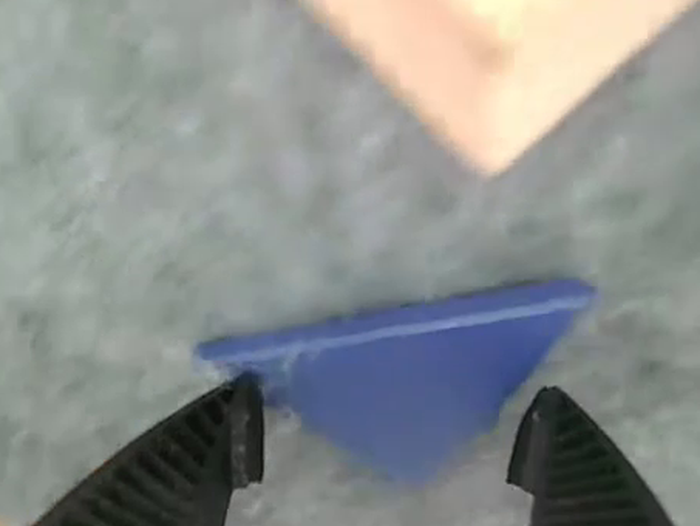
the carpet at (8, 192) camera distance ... 110 millimetres
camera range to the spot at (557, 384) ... 133 millimetres
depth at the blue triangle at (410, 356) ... 124 millimetres
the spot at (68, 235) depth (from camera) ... 114 millimetres
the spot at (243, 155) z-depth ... 111 millimetres
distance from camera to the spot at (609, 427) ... 138 millimetres
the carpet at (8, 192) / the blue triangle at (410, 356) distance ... 73 millimetres
